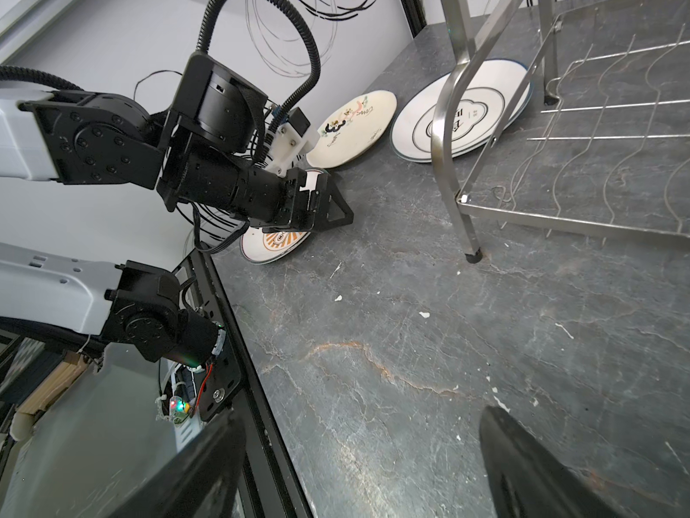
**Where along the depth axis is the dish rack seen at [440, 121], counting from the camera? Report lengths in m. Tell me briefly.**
The dish rack seen at [440, 121] lies at roughly 0.209 m from the camera.

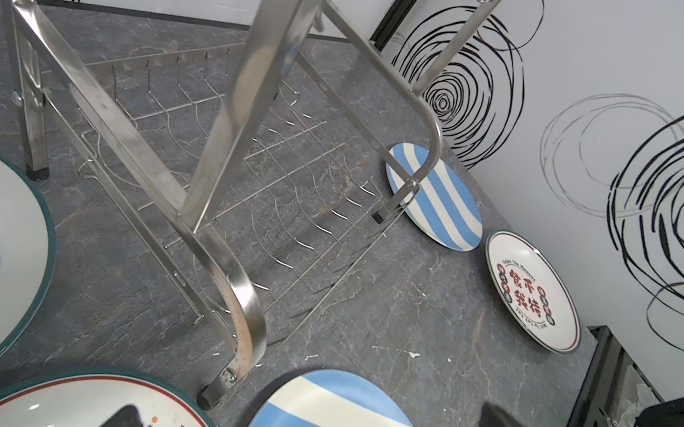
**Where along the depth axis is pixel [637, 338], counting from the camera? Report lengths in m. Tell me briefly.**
Pixel [637, 338] lies at roughly 0.685 m from the camera.

